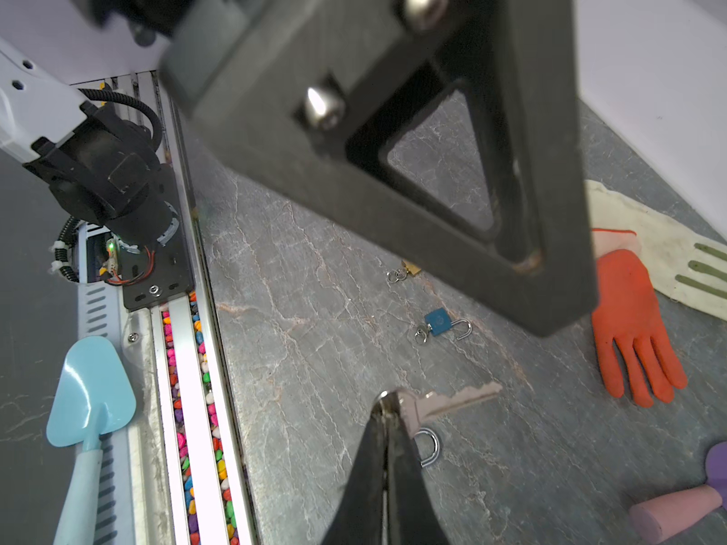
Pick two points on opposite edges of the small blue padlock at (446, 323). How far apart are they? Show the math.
Actual span ≈ 6.3 cm
Opposite edges: (418, 327), (469, 321)
Span in pixels = sqrt((469 - 418)^2 + (327 - 321)^2) = 51 px
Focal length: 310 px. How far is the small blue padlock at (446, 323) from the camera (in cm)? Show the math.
Distance = focal length * actual span / span in pixels = 310 * 6.3 / 51 = 38.3 cm
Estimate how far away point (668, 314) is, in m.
0.397
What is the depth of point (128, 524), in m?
0.264
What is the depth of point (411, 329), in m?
0.361
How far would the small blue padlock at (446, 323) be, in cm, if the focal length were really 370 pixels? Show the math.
Distance = focal length * actual span / span in pixels = 370 * 6.3 / 51 = 45.7 cm
